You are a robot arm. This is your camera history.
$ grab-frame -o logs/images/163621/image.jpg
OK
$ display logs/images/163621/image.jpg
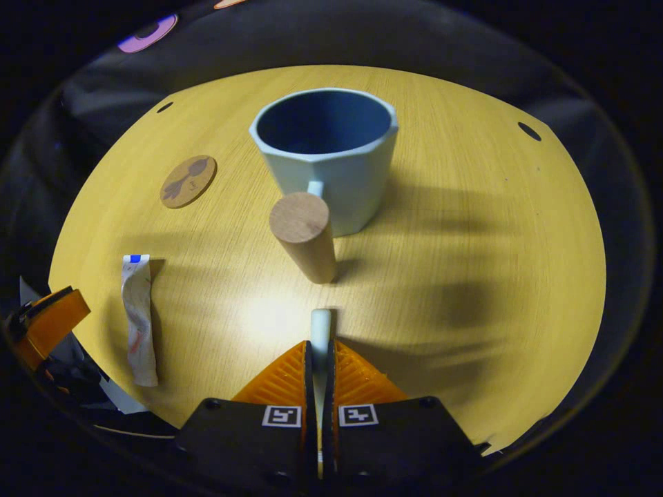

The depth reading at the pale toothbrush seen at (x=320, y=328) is 13 cm.
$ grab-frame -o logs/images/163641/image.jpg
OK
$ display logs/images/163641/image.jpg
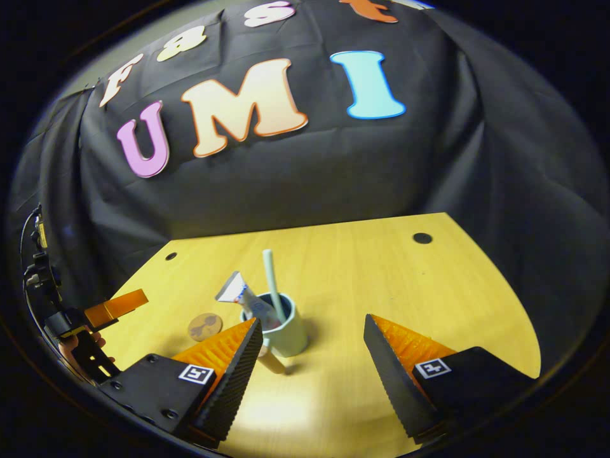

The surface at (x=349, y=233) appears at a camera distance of 58 cm.
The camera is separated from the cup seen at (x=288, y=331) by 22 cm.
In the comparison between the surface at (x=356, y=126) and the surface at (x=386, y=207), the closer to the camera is the surface at (x=356, y=126).
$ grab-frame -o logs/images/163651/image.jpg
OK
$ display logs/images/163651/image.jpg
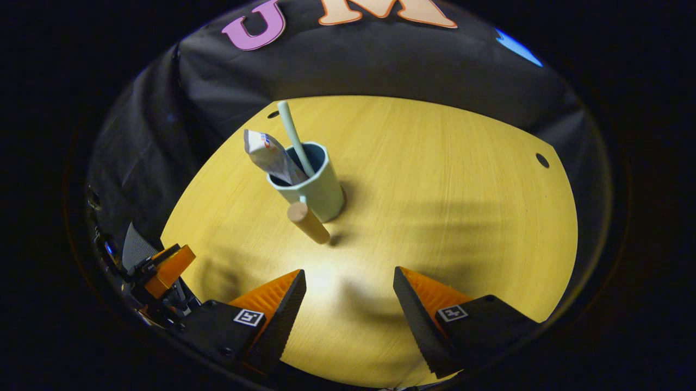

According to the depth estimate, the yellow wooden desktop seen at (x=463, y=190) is 24 cm from the camera.
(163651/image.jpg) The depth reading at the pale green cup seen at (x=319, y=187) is 18 cm.
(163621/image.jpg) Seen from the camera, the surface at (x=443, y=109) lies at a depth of 23 cm.
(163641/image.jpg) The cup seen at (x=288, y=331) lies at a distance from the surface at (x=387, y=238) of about 39 cm.
